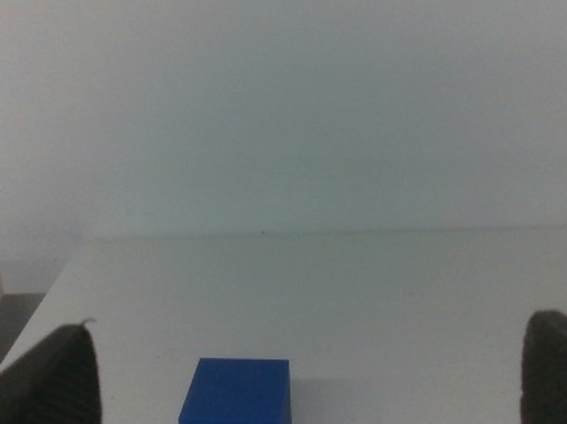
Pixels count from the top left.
Question: Are my finger tips less than 5 inches off from the blue cube @ column 237, row 409? Write 1 for yes and 0 for no.
Answer: 0

